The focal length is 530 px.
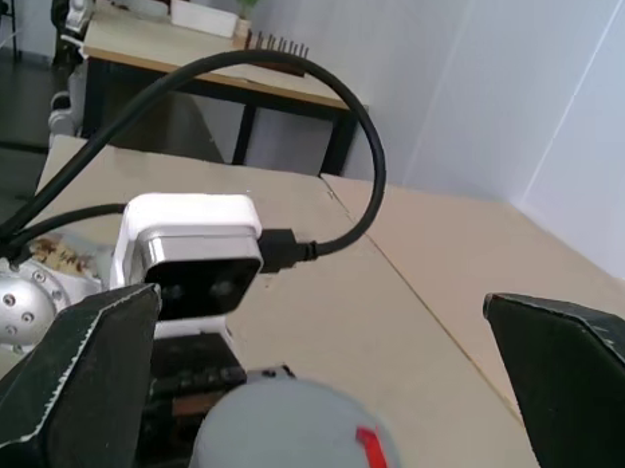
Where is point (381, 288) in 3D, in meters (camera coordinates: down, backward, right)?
(0.058, -0.555, 0.071)

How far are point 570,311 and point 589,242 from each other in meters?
0.815

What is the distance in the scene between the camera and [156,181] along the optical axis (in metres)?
0.637

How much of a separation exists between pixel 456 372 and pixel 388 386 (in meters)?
0.079

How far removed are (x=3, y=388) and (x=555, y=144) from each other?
0.935m

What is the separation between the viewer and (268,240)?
0.655ft

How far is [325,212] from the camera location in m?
0.709

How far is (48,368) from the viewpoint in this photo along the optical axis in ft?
0.206

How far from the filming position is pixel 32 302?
251 millimetres

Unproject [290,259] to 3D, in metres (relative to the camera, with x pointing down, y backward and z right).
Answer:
(0.011, -0.217, -0.010)

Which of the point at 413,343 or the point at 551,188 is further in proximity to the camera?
the point at 551,188

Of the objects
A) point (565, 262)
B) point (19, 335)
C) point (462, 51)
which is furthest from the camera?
point (462, 51)

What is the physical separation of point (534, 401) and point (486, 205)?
0.883 metres

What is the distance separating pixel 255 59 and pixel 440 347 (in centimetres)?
34.6

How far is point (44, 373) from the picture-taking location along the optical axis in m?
0.062

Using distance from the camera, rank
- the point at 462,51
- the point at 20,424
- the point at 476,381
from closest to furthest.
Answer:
the point at 20,424
the point at 476,381
the point at 462,51

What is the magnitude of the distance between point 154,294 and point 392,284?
1.593 ft

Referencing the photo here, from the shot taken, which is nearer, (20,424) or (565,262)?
(20,424)

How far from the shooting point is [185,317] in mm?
193

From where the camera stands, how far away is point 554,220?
86.4 cm

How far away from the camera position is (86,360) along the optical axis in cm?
6.6

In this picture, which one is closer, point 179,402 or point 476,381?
point 179,402

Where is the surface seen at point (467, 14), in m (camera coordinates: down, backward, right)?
(-0.439, -1.083, 0.307)
